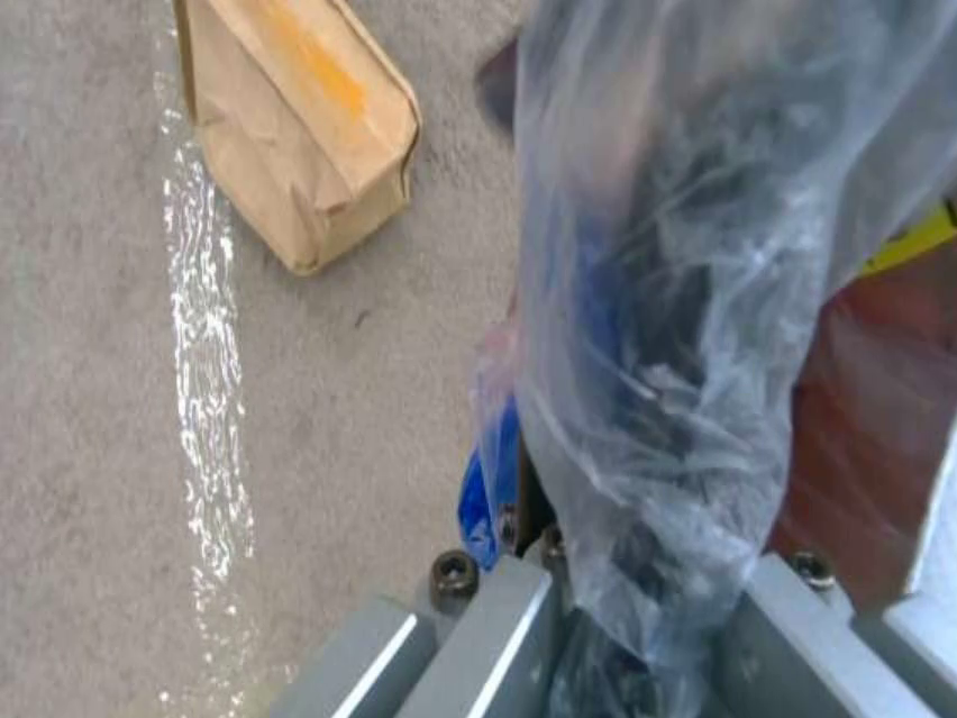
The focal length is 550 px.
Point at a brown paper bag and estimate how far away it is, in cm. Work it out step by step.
Pixel: (304, 114)
Opposite edges: (208, 165), (373, 39)
Size in pixels = √((373 - 208)² + (165 - 39)²) = 208 px
True size ≈ 13.3 cm
Distance = focal length · true size / size in pixels = 550 · 13.3 / 208 = 35.2 cm
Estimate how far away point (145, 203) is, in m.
0.380
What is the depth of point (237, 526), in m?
0.399
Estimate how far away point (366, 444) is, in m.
0.427
